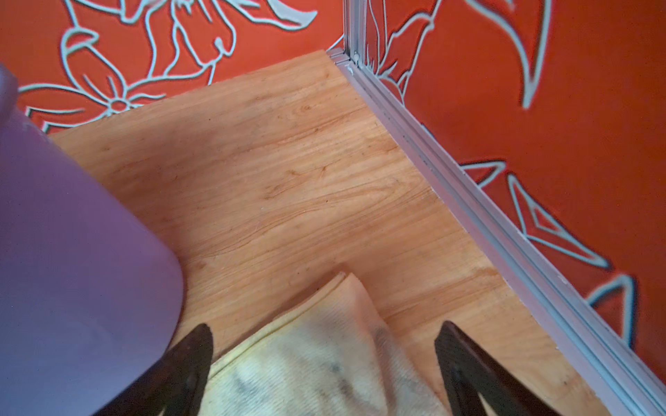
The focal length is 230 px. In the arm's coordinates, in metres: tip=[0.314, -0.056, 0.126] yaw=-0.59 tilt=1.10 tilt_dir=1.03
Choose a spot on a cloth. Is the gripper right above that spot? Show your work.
Cloth: at (324, 361)
Where the gripper would land: (342, 361)
Error right in the image ≈ -0.013 m
Error up in the image ≈ 0.000 m
Image right, in the arm's axes = (cos(yaw), sin(yaw)) = (cos(-0.59), sin(-0.59)) = (0.831, -0.556)
Image up, in the arm's axes = (-sin(yaw), cos(yaw)) = (0.556, 0.831)
Move = error right × image right + error up × image up = -0.013 × (0.831, -0.556) + 0.000 × (0.556, 0.831) = (-0.011, 0.007) m
Goal = tip + move = (0.314, -0.056) + (-0.011, 0.007) = (0.303, -0.049) m
Distance to move = √((-0.011)² + 0.007²) = 0.013 m
Lined up (within 0.02 m)? 0.013 < 0.02, so yes
